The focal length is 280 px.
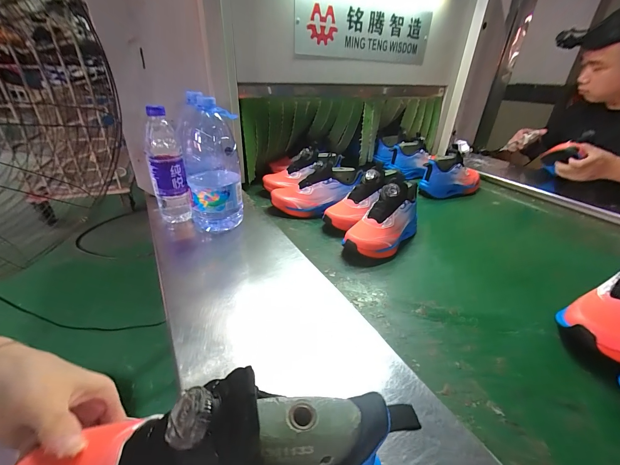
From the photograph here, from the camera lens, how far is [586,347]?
1.193ft

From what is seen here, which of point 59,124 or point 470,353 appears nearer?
point 470,353

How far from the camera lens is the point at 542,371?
365 millimetres

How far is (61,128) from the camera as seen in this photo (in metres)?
1.70

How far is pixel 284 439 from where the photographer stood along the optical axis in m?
0.16

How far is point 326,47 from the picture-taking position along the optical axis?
0.72m

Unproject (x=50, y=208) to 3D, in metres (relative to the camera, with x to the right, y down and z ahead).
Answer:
(-1.714, -0.161, 1.862)

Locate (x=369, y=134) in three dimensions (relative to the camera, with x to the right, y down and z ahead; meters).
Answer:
(0.198, -0.329, 0.947)

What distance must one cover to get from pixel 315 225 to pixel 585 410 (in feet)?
1.71

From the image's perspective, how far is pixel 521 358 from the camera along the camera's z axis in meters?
0.38

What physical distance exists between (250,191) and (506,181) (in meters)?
0.83

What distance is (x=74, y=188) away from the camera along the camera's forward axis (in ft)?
6.16

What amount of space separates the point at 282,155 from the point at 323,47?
30.9 cm

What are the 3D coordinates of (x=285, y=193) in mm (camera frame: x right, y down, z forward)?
(-62, -101, 727)

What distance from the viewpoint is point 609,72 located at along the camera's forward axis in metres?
0.81

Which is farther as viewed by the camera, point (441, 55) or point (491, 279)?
point (441, 55)

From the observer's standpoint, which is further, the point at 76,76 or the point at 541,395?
the point at 76,76

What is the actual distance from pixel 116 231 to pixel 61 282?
415 millimetres

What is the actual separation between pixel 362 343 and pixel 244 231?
0.34 m

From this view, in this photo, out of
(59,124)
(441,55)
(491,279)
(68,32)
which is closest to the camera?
(491,279)

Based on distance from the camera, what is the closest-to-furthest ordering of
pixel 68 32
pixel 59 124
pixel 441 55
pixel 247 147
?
pixel 247 147 → pixel 441 55 → pixel 68 32 → pixel 59 124

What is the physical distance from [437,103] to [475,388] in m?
1.02

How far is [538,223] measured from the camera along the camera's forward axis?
0.78m
